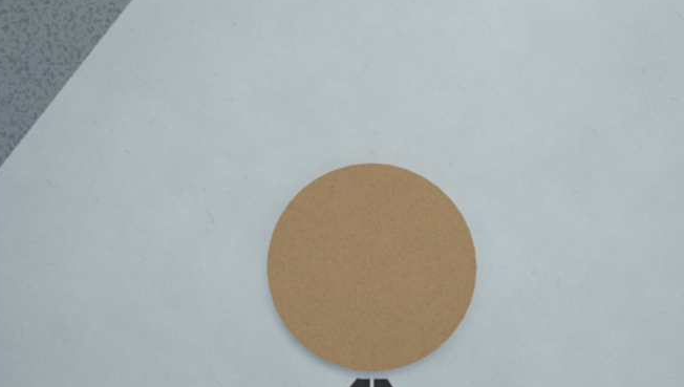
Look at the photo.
the coaster at x=371, y=266 depth from viewpoint: 9.1 inches
3D distance between the spot at pixel x=445, y=265 and the coaster at x=371, y=266: 1.4 inches
the spot at pixel x=128, y=265 depth estimate: 9.7 inches
true distance the spot at pixel x=58, y=2 to the spot at pixel x=139, y=329: 41.4 inches
Euclidean distance the spot at pixel x=632, y=298 to the spot at pixel x=504, y=234: 2.7 inches
